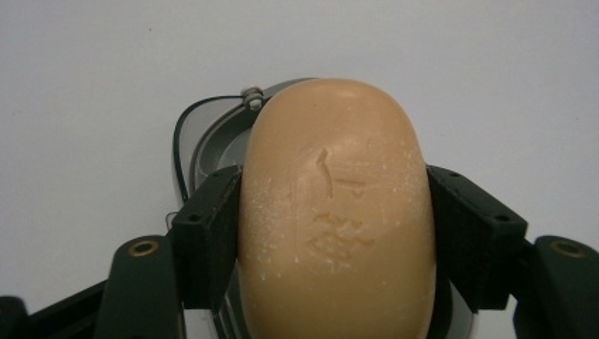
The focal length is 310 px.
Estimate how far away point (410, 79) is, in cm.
20.5
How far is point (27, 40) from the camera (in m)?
0.216
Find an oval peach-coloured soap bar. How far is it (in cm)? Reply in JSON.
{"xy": [338, 266], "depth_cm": 7.0}
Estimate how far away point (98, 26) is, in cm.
22.4
